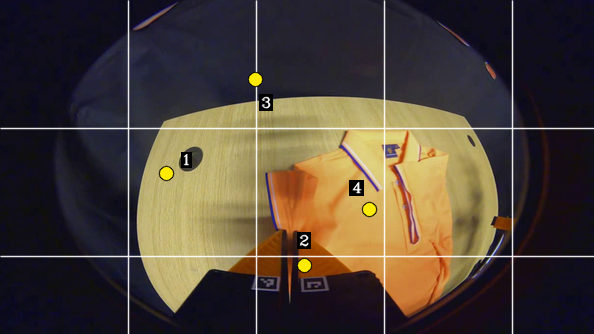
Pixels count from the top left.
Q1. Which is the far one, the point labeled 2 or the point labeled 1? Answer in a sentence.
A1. Between the point labeled 2 and the point labeled 1, the more distant from the lens is the point labeled 1.

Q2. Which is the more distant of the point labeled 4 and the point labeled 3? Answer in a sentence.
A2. Comparing how far the point labeled 4 and the point labeled 3 are from the camera, the farther is the point labeled 3.

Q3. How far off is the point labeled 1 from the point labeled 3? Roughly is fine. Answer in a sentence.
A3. The point labeled 1 lies at a distance from the point labeled 3 of about 12 inches.

